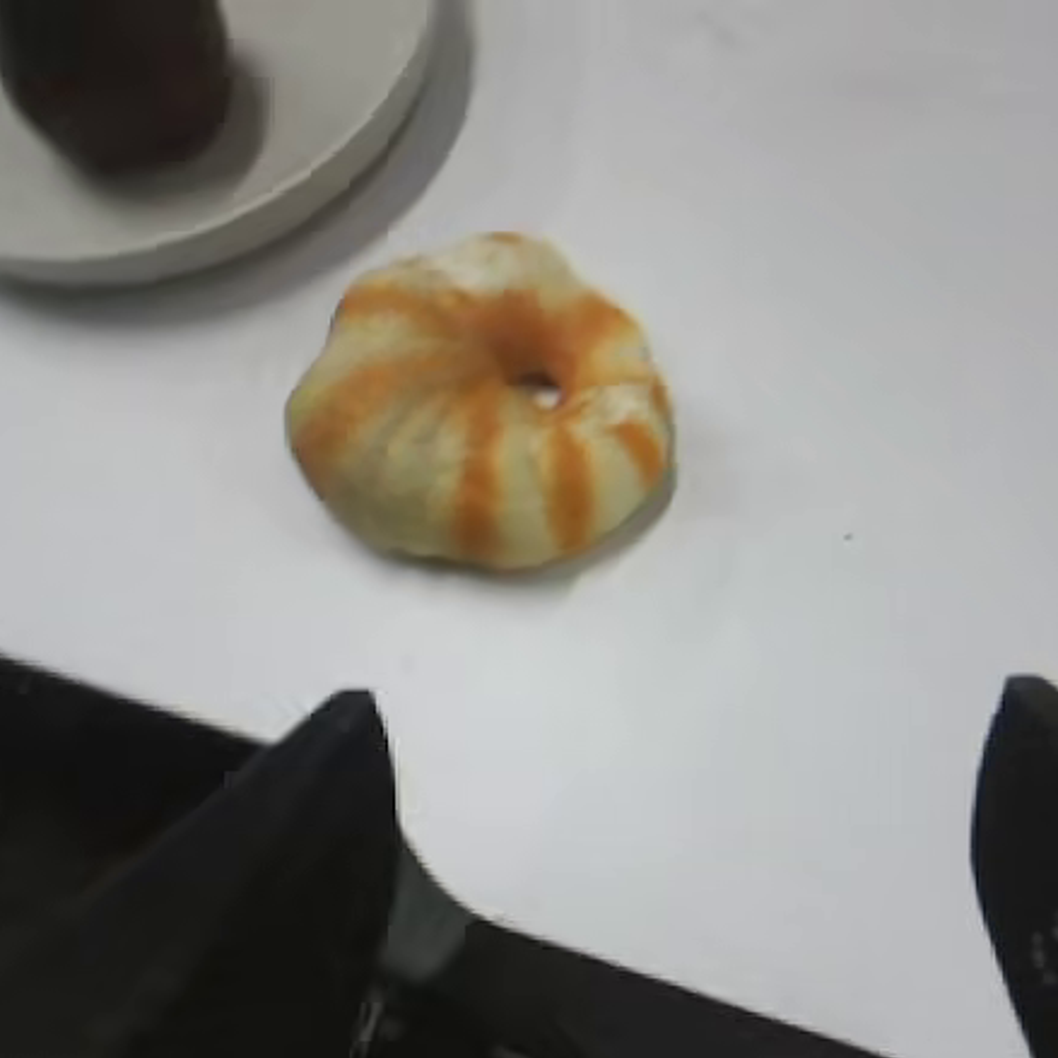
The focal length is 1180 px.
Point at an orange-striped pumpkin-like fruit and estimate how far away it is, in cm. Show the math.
Location: (485, 398)
Edge pixels: (307, 481), (649, 349)
Apparent size = sqrt((649 - 307)^2 + (481 - 349)^2) = 367 px
Physical size ≈ 10.5 cm
Depth = focal length * physical size / apparent size = 1180 * 10.5 / 367 = 33.8 cm
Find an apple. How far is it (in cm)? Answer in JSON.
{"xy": [107, 75], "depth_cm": 35.6}
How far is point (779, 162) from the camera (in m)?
0.395
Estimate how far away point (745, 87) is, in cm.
40.7
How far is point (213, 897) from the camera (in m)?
0.080
